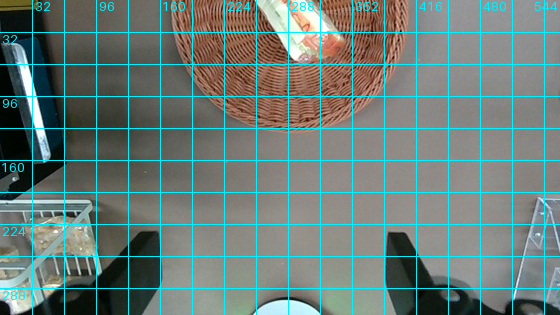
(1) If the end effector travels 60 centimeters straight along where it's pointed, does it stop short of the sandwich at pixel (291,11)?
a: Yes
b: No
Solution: b
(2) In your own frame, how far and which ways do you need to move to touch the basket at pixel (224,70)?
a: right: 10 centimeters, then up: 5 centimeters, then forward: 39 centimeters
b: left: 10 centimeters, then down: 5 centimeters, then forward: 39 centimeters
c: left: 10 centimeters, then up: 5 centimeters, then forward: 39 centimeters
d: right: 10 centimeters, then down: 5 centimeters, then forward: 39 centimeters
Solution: c
